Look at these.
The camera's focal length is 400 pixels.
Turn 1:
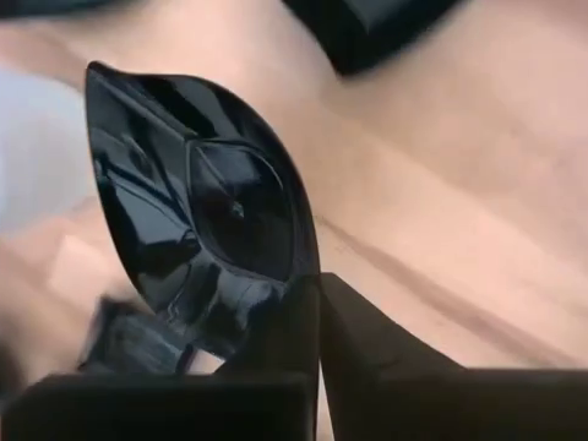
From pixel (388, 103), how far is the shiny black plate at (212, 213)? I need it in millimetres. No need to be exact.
107 millimetres

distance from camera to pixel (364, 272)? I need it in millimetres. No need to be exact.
209 millimetres

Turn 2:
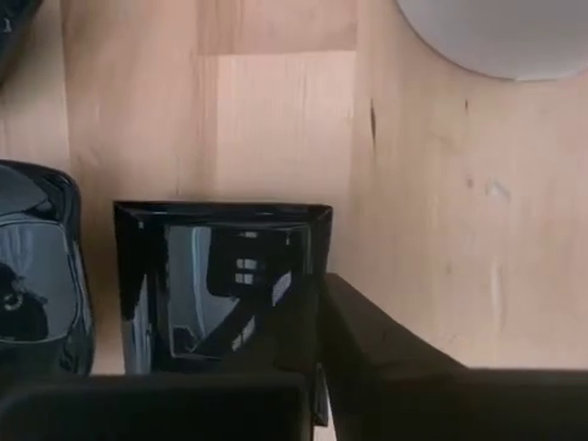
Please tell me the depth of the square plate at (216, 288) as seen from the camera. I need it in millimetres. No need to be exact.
111 millimetres

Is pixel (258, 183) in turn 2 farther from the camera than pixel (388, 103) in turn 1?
No

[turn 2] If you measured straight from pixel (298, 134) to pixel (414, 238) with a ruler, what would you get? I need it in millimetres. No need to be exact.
45 millimetres

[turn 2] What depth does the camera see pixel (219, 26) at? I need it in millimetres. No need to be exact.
115 millimetres

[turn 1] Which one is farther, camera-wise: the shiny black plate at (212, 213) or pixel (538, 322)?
Pixel (538, 322)

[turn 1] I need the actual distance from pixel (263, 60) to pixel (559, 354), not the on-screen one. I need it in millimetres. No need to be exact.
208 millimetres

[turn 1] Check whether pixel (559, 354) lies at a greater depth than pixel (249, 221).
Yes

